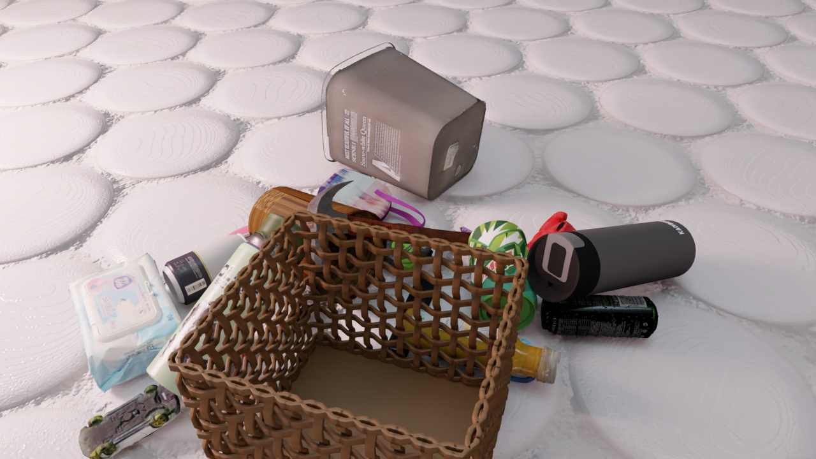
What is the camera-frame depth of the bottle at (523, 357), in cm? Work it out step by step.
Edges: (402, 321), (556, 371)
Real size across the line of sight ~ 19.1 cm
Size in the image = sqrt((556 - 402)**2 + (371 - 321)**2) = 162 px
Focal length ~ 580 px
Depth = focal length * real size / size in the image = 580 * 19.1 / 162 = 68.4 cm
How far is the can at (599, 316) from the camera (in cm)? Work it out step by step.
Edges: (541, 316), (658, 316)
Real size across the line of sight ~ 14.9 cm
Size in the image = 658 - 541 = 117 px
Depth = focal length * real size / size in the image = 580 * 14.9 / 117 = 73.9 cm
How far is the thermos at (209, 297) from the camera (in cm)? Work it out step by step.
Edges: (271, 213), (167, 389)
Real size across the line of sight ~ 24.1 cm
Size in the image = sqrt((271 - 167)**2 + (389 - 213)**2) = 204 px
Depth = focal length * real size / size in the image = 580 * 24.1 / 204 = 68.5 cm
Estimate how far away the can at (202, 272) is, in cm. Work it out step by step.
Edges: (163, 278), (246, 239)
Real size across the line of sight ~ 12.8 cm
Size in the image = sqrt((246 - 163)**2 + (278 - 239)**2) = 92 px
Depth = focal length * real size / size in the image = 580 * 12.8 / 92 = 80.7 cm
